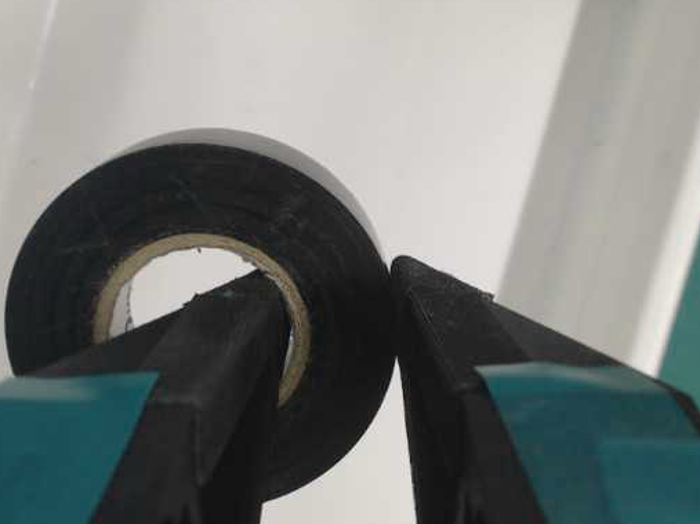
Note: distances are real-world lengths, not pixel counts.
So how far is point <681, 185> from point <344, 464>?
5.3 inches
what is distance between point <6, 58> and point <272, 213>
Around 6.9 inches, point to point.
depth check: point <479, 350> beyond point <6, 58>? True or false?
False
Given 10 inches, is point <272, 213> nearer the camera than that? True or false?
True
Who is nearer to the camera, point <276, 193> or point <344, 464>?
Point <276, 193> is nearer the lens.
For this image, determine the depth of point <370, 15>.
I'd say 11.1 inches.
